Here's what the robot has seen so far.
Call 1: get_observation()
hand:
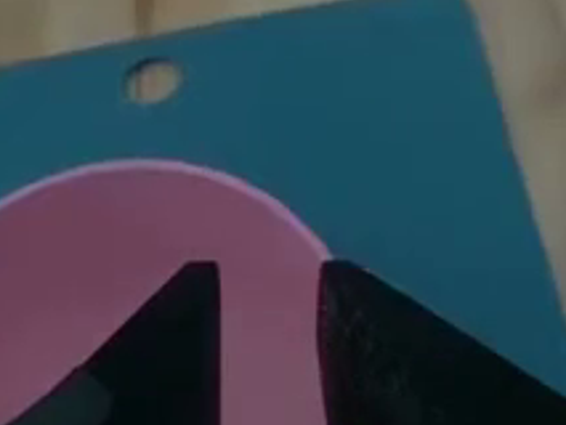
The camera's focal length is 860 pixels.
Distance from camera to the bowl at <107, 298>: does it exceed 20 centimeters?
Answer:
yes
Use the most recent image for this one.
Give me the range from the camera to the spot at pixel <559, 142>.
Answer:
~34.5 centimeters
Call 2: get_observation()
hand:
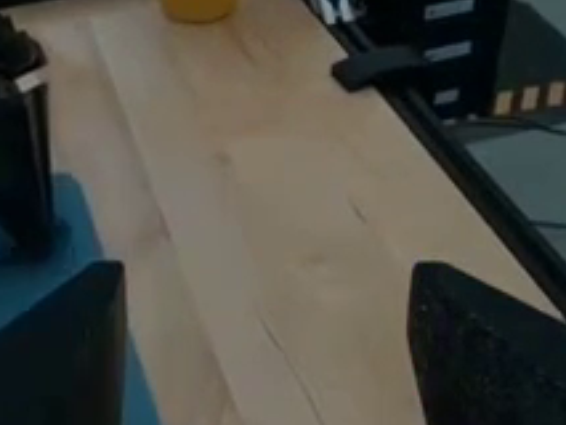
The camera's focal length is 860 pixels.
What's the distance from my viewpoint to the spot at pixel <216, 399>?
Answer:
~36.0 centimeters
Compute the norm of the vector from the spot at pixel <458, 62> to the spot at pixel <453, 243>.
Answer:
~39.5 centimeters
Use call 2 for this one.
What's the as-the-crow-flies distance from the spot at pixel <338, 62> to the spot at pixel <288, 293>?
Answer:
~19.7 centimeters
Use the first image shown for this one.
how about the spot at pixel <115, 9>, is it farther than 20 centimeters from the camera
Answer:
yes
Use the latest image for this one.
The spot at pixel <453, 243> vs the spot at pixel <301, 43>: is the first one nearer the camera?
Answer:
yes
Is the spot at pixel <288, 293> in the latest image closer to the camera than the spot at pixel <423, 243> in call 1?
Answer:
no
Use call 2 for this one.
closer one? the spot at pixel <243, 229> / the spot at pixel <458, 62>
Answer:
the spot at pixel <243, 229>
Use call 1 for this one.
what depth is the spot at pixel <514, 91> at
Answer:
~35.9 centimeters
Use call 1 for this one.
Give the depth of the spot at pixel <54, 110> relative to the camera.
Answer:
~38.6 centimeters
